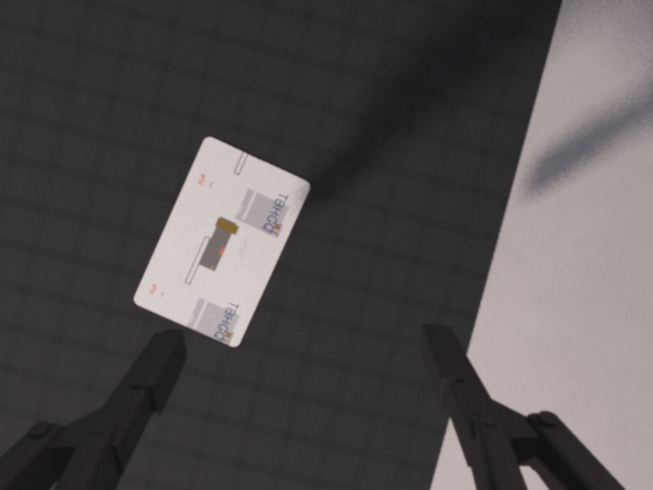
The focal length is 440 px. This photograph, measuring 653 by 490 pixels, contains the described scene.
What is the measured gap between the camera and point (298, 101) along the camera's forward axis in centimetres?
20.6

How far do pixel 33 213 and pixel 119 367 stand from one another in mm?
82

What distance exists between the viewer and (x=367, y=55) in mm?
205

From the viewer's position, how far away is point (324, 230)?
209 mm

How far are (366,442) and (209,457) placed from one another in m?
0.077

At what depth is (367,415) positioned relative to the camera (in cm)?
21.4

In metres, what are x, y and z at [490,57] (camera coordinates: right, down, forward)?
(0.077, -0.088, 0.207)

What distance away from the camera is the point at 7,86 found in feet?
0.663

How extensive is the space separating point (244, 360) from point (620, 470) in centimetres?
19.5

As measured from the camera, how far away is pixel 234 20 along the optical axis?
0.203 m

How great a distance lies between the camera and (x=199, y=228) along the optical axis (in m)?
0.206

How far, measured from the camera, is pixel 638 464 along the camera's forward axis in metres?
0.219

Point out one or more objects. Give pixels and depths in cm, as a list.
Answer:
- card [221,241]: 20.7 cm

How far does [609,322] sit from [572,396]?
0.041m

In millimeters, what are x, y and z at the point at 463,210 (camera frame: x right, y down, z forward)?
(66, -17, 210)
